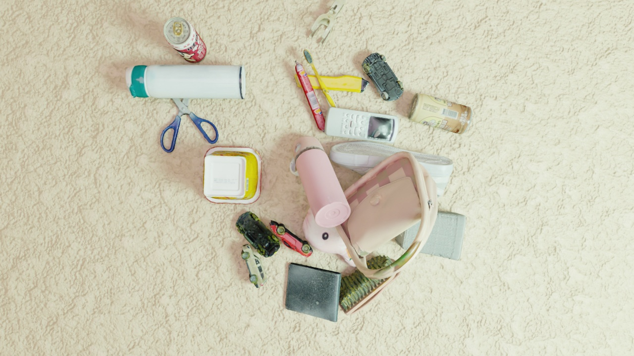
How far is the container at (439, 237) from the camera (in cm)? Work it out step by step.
Edge pixels: (396, 236), (461, 250)
Real size across the line of sight: about 13.3 cm
Apparent size = sqrt((461 - 396)^2 + (250 - 236)^2) = 66 px
Focal length: about 450 px
Distance from the camera = focal length * real size / apparent size = 450 * 13.3 / 66 = 90.7 cm
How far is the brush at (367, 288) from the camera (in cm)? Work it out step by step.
Edge pixels: (339, 296), (393, 260)
Real size across the line of sight: about 13.3 cm
Apparent size = sqrt((393 - 339)^2 + (296 - 260)^2) = 65 px
Distance from the camera = focal length * real size / apparent size = 450 * 13.3 / 65 = 92.1 cm
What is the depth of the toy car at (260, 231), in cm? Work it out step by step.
Edge pixels: (239, 216), (275, 253)
Real size across the line of sight: about 10.4 cm
Apparent size = sqrt((275 - 239)^2 + (253 - 216)^2) = 52 px
Distance from the camera = focal length * real size / apparent size = 450 * 10.4 / 52 = 90.0 cm
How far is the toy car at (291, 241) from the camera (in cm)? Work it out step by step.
Edge pixels: (269, 223), (311, 254)
Real size across the line of sight: about 10.5 cm
Apparent size = sqrt((311 - 269)^2 + (254 - 223)^2) = 52 px
Distance from the camera = focal length * real size / apparent size = 450 * 10.5 / 52 = 90.9 cm
